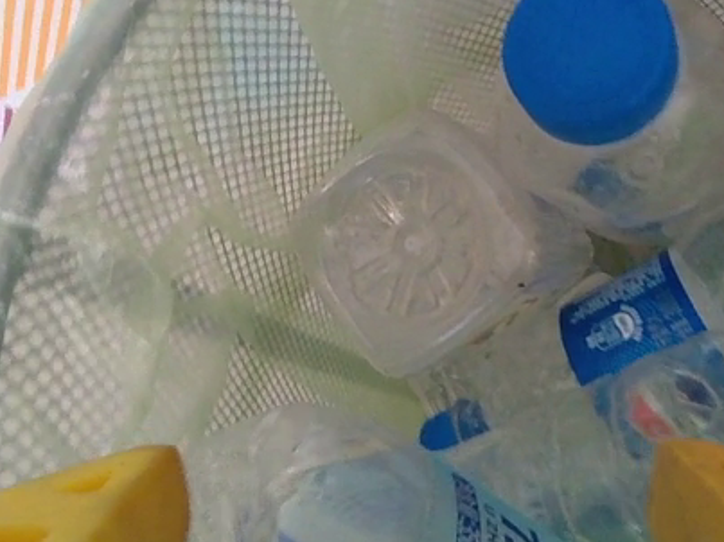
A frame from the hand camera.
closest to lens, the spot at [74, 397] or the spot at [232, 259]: the spot at [74, 397]
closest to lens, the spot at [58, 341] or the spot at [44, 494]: the spot at [44, 494]
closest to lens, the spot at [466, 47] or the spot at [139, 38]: the spot at [139, 38]
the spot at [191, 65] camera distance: 0.15 m
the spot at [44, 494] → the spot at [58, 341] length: 0.05 m
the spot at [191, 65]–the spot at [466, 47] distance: 0.09 m
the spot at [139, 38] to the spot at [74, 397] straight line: 0.07 m
